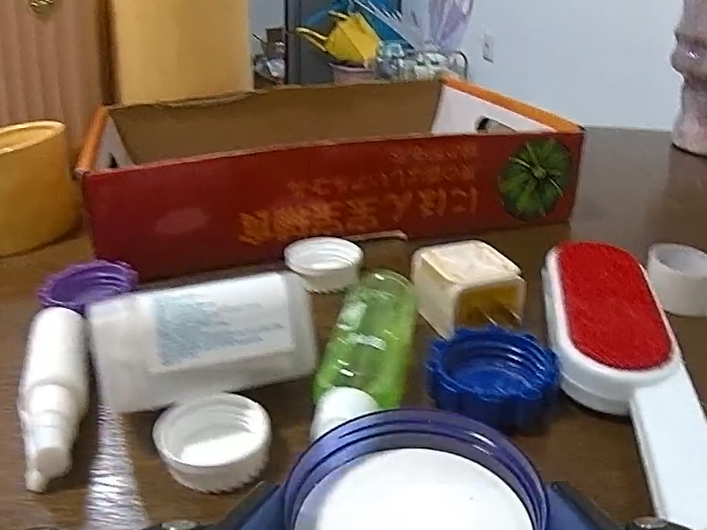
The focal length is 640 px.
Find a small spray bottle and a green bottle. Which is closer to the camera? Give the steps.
Small spray bottle: at (53, 393), depth ~ 22.3 cm
Green bottle: at (371, 335), depth ~ 26.1 cm
Depths: 22.3 < 26.1
Answer: small spray bottle
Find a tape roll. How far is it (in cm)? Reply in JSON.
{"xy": [683, 277], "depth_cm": 33.6}
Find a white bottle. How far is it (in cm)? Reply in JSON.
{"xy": [201, 335], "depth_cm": 22.3}
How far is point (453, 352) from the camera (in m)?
0.271
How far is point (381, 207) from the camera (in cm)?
39.1
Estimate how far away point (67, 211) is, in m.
0.417
